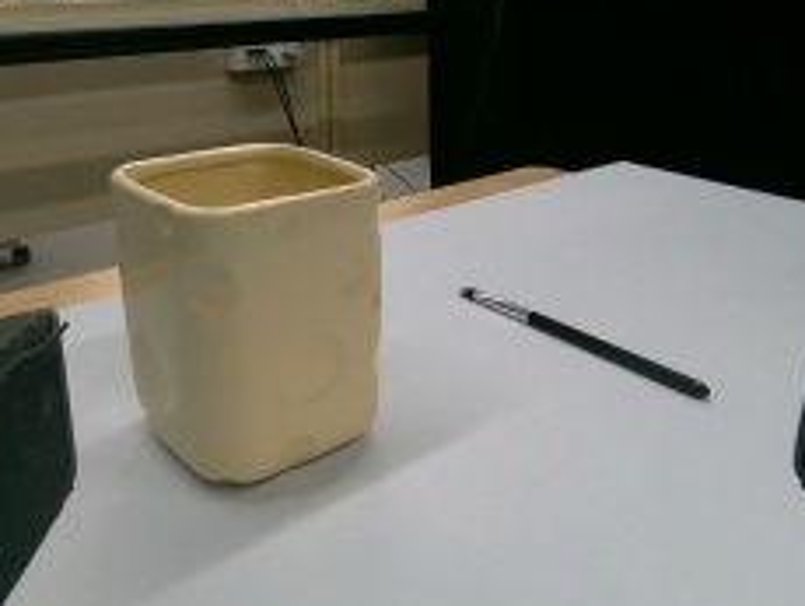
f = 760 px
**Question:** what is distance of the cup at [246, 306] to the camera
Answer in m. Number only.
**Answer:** 0.246

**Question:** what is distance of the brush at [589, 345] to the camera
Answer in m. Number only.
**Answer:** 0.380

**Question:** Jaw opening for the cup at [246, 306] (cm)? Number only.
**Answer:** 9.5

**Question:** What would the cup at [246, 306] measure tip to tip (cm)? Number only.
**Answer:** 13.5

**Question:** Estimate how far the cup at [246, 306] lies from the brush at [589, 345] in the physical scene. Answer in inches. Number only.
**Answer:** 8.1

